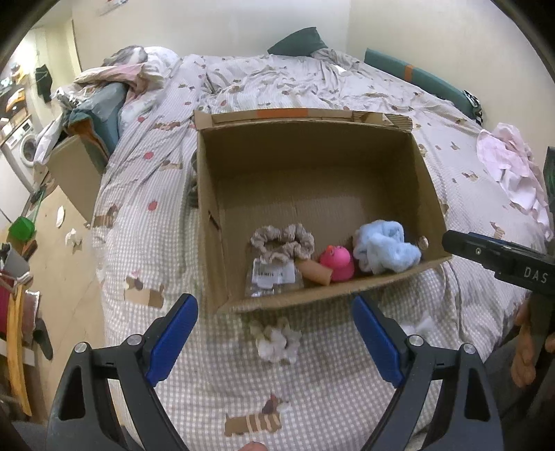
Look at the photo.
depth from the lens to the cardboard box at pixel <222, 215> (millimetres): 288
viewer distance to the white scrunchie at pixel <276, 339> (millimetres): 194
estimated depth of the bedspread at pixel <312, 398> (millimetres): 182
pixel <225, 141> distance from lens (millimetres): 224
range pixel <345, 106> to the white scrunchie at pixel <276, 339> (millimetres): 679
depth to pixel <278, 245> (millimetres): 281
